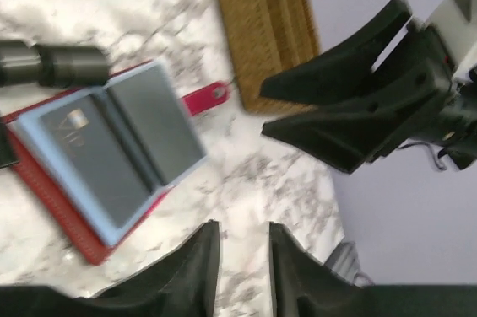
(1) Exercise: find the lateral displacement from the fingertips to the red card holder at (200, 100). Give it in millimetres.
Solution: Left by 50 millimetres
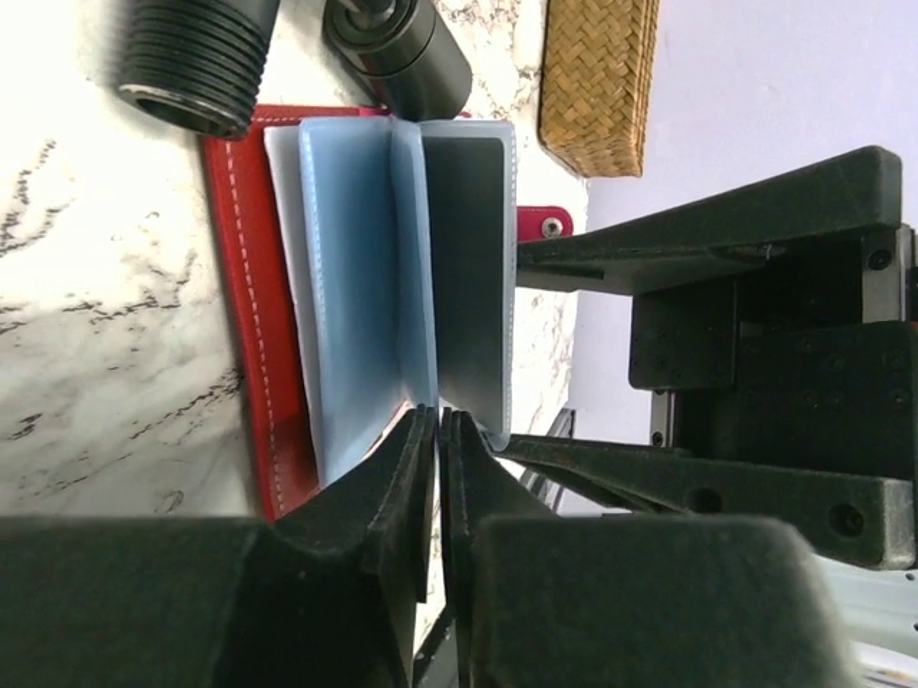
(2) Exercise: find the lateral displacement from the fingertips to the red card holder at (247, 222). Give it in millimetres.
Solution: Left by 39 millimetres
